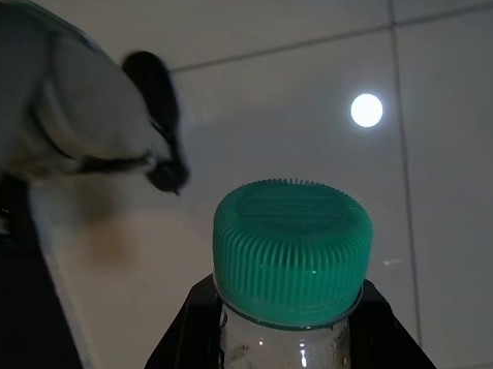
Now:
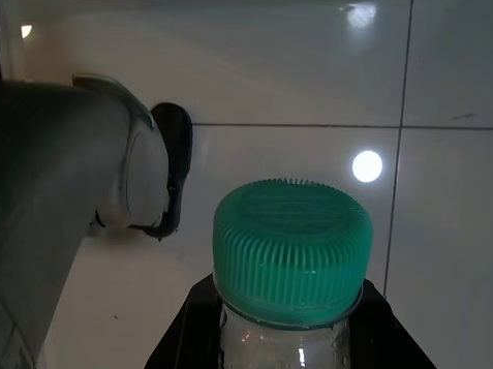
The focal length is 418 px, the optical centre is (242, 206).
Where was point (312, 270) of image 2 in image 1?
on the gripper
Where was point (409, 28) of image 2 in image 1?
out of view
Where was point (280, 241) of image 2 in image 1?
on the gripper
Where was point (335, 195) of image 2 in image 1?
on the gripper
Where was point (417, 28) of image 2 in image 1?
out of view
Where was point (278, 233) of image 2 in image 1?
on the gripper
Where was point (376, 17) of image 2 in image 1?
out of view
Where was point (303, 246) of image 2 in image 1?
on the gripper
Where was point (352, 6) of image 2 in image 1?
out of view
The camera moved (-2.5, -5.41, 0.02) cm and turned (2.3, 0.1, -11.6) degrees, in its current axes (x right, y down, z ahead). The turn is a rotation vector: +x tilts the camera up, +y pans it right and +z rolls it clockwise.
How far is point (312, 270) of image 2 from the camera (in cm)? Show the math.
Match in image 1: it moves with the camera, so can't triangulate
Estimated depth ≈ 6.6 cm
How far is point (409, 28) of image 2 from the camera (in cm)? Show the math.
Match in image 1: out of view, so can't triangulate
Estimated depth ≈ 57.7 cm
